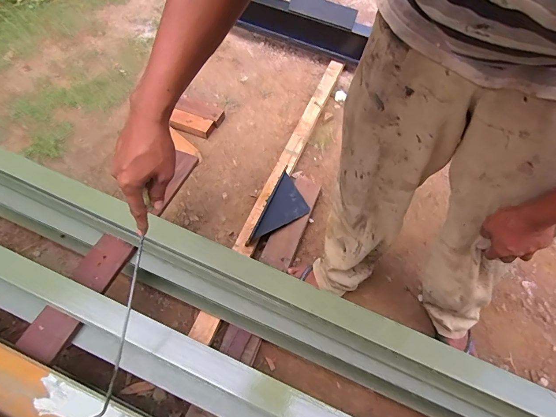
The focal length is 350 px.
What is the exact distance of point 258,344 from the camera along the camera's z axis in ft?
3.047

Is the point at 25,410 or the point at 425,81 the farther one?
the point at 25,410

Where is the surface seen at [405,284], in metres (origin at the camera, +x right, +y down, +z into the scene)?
(0.404, 0.239, 1.106)

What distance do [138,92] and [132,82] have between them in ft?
4.433

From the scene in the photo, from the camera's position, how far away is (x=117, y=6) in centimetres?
191.7

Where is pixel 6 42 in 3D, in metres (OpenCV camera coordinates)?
(-1.287, -0.785, 1.650)

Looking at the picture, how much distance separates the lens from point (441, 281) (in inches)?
31.54

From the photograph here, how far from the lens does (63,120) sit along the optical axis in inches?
54.29

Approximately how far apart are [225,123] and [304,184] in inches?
17.27

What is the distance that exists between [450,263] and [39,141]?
1.408 m

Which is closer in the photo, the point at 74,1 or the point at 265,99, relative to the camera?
the point at 265,99

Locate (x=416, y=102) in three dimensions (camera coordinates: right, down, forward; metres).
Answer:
(0.214, -0.163, 0.538)

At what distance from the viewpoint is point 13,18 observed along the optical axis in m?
1.787

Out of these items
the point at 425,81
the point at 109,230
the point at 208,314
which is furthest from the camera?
the point at 208,314

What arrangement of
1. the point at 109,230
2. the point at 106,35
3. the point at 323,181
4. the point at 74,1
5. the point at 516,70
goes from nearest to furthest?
the point at 516,70 → the point at 109,230 → the point at 323,181 → the point at 106,35 → the point at 74,1

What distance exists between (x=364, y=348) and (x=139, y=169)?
24.72 inches

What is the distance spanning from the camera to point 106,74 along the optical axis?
1559 millimetres

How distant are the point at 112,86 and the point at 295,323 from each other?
1350 mm

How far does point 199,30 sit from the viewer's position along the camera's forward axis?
0.414m

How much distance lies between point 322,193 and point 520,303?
685 millimetres

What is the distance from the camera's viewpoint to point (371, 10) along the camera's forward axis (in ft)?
6.576

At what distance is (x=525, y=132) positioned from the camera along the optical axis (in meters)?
0.482

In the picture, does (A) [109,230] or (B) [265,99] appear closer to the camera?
(A) [109,230]
